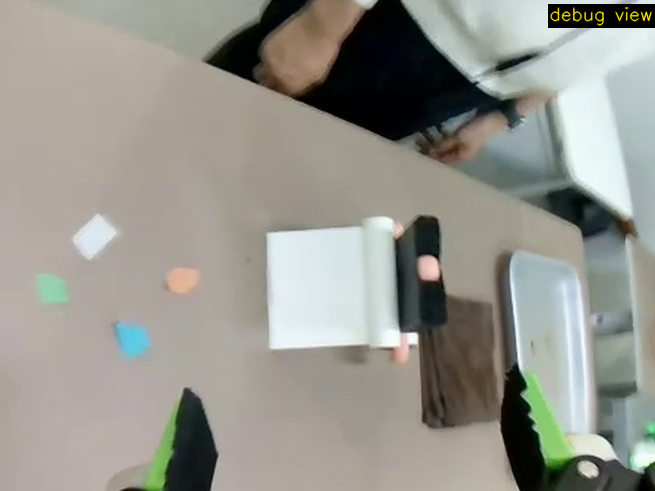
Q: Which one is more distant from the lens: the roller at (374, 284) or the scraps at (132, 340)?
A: the roller
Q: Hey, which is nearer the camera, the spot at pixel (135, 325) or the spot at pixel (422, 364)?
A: the spot at pixel (135, 325)
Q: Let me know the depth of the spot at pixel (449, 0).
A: 22.3 inches
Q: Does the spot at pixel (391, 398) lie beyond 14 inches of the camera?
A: yes
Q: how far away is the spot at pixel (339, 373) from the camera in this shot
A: 19.8 inches
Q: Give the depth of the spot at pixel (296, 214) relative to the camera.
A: 19.6 inches
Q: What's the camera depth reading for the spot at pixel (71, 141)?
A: 13.9 inches
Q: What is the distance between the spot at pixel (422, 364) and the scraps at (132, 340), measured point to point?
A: 13.6 inches
